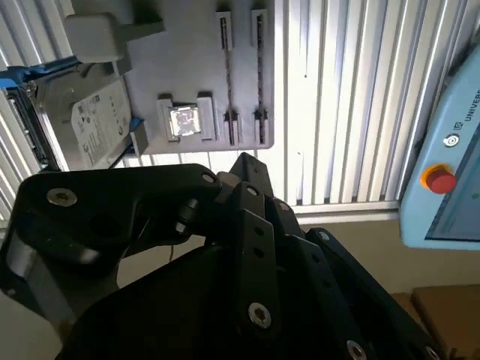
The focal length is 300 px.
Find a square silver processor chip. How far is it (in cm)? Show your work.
Position in the image: (184, 116)
Edge pixels: (183, 106), (186, 136)
Size in the image = √((186 - 183)² + (136 - 106)²) = 30 px
Actual size ≈ 3.5 cm
Distance from the camera = focal length · actual size / size in the image = 300 · 3.5 / 30 = 35.0 cm
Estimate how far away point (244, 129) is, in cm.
36.5
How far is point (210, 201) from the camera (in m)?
0.11
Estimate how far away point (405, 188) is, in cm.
41.7
